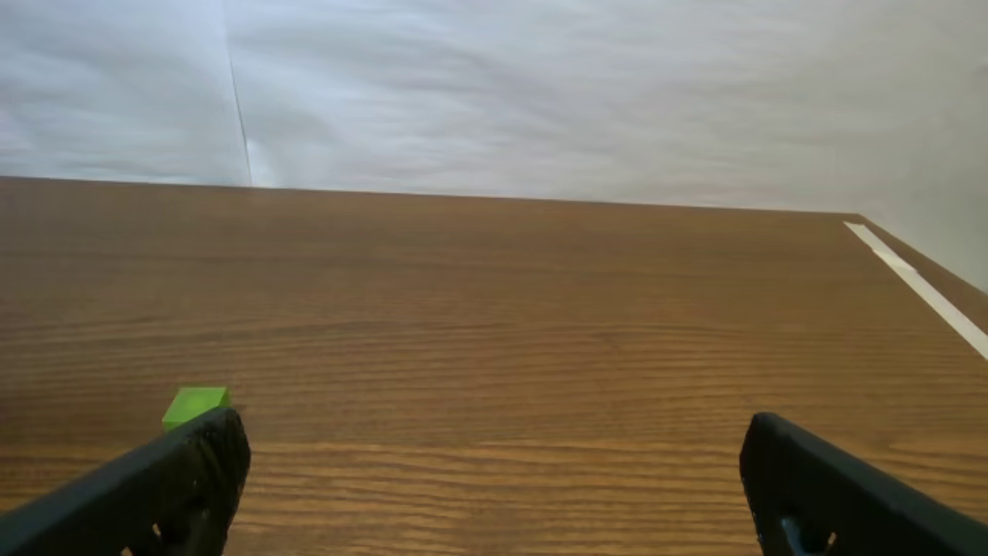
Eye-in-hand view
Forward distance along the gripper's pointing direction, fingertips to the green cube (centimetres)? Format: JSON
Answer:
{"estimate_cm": 12.2}
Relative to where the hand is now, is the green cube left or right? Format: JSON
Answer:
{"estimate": "left"}
